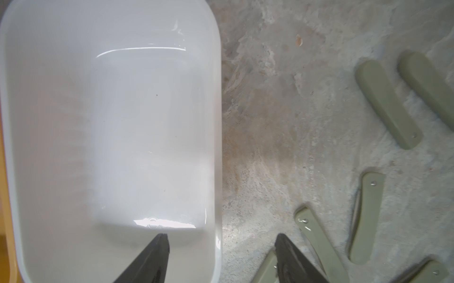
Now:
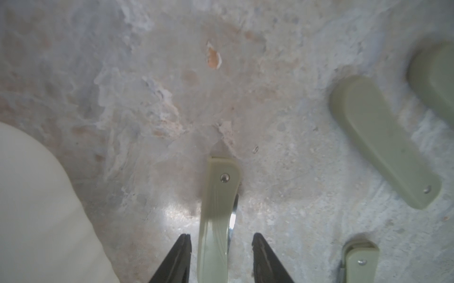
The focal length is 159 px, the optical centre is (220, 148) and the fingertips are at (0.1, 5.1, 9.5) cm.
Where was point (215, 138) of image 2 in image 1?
[290, 81]
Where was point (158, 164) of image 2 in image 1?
[256, 90]
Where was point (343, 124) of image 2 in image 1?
[363, 88]
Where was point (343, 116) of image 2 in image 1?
[363, 82]
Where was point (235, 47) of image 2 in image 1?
[310, 38]
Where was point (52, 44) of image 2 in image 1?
[226, 20]
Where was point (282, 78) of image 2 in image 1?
[331, 57]
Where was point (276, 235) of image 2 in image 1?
[316, 154]
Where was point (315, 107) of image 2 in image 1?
[347, 75]
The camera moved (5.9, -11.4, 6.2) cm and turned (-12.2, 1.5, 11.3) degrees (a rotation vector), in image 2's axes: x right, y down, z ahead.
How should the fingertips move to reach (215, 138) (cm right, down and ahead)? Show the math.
Match in image 1: (290, 81)
Lens distortion: small
Without the rotation = (290, 81) rotated by (12.2, -1.5, -11.3) degrees = (274, 23)
Disparity in y = 23 - 138 = -115 px
Pixels from centre = 23 - 148 = -125 px
Depth = (focal length * move down - pixels from centre * move ahead) / disparity = (159 * (-11.4) - (-125) * 6.2) / (-115) = (-1812.6 - (-775)) / (-115) = -1037.6 / (-115) = 9.0 cm
Right of the camera = (x - centre x) * depth / focal length = (215 - 220) * 9.0 / 159 = -0.3 cm
Down from the camera = (y - centre y) * depth / focal length = (138 - 148) * 9.0 / 159 = -0.6 cm
From the fingertips = (right, down, depth) - fingertips = (-0.3, -0.6, 9.0) - (0.1, 5.1, 9.5) = (-0.4, -5.7, -0.5) cm
Would the fingertips close on that exact spot? no
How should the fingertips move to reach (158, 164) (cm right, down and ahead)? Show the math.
Match in image 1: (256, 90)
Lens distortion: small
Without the rotation = (256, 90) rotated by (12.2, -1.5, -11.3) degrees = (239, 42)
Disparity in y = 42 - 164 = -122 px
Pixels from centre = 42 - 148 = -106 px
Depth = (focal length * move down - pixels from centre * move ahead) / disparity = (159 * (-11.4) - (-106) * 6.2) / (-122) = (-1812.6 - (-657.2)) / (-122) = -1155.4 / (-122) = 9.5 cm
Right of the camera = (x - centre x) * depth / focal length = (158 - 220) * 9.5 / 159 = -3.7 cm
Down from the camera = (y - centre y) * depth / focal length = (164 - 148) * 9.5 / 159 = 1.0 cm
From the fingertips = (right, down, depth) - fingertips = (-3.7, 1.0, 9.5) - (0.1, 5.1, 9.5) = (-3.8, -4.1, 0.0) cm
Would the fingertips close on that exact spot? no
